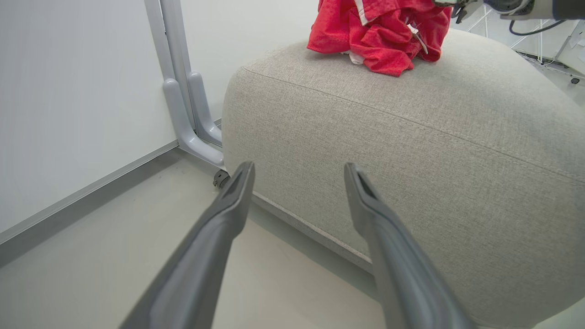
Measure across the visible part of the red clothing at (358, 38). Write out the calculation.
True size ≈ 18.7 cm
Opposite edges: (309, 38), (444, 38)
Size in pixels = 444 - 309 = 135 px
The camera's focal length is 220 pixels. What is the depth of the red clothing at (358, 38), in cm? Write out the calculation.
Distance = focal length · true size / size in pixels = 220 · 18.7 / 135 = 30.5 cm
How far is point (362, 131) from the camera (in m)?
0.261
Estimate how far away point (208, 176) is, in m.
0.593
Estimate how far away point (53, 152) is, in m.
0.371
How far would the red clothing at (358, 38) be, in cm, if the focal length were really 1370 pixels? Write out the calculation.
Distance = focal length · true size / size in pixels = 1370 · 18.7 / 135 = 189.8 cm
